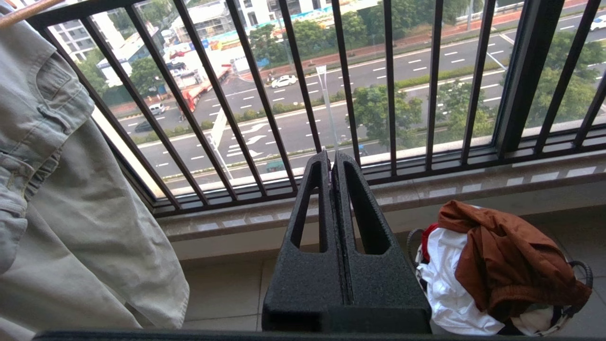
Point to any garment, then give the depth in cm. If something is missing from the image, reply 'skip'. <506, 264>, 68.2 centimeters
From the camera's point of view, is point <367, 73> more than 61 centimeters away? yes
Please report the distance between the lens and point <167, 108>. 98.5 centimeters
